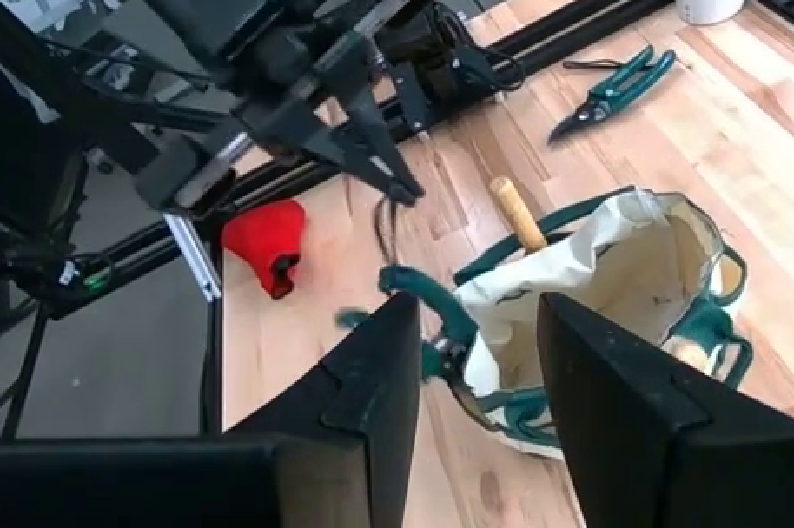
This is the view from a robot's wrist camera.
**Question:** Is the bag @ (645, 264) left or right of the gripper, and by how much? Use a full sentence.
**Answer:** The left/right displacement of the bag @ (645, 264) relative to the tool tip is 14.1 cm right.

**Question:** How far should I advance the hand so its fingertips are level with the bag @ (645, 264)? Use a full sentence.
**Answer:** The bag @ (645, 264) lies ahead of the gripper tips, along the gripper axis, by 27.2 cm.

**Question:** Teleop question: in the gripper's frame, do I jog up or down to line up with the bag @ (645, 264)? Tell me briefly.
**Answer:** It's down in the gripper's frame.

